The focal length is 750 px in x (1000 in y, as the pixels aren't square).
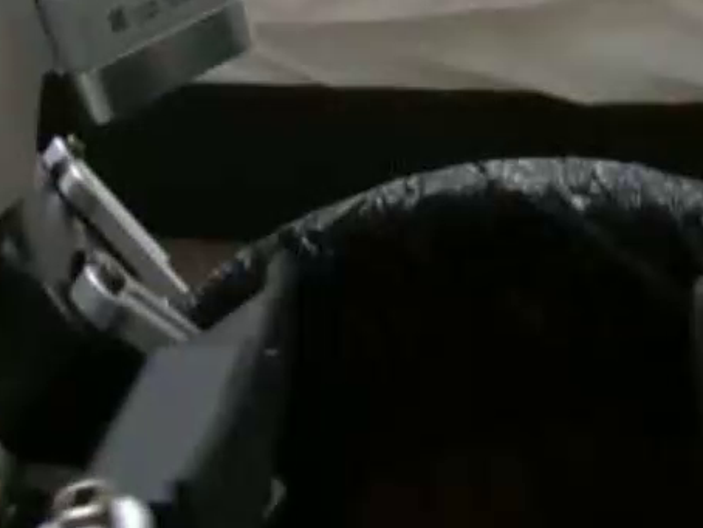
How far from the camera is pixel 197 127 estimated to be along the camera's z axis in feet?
2.515

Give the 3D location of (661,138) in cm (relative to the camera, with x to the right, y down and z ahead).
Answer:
(30.8, -9.3, 72.7)

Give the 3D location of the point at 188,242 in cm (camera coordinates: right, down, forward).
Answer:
(-16.3, -1.4, 80.3)

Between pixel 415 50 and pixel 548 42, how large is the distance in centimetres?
12.1

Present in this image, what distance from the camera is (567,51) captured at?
69.0 cm

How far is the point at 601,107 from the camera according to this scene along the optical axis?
28.40 inches

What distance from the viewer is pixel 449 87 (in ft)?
2.323

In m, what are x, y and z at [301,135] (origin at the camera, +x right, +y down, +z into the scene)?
(-0.046, -0.092, 0.765)

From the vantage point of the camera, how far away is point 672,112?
2.352ft

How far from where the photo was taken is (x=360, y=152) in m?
0.765

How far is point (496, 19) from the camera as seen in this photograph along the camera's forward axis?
2.210 feet

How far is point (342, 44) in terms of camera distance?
0.693m

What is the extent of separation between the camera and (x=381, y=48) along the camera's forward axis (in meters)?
0.690
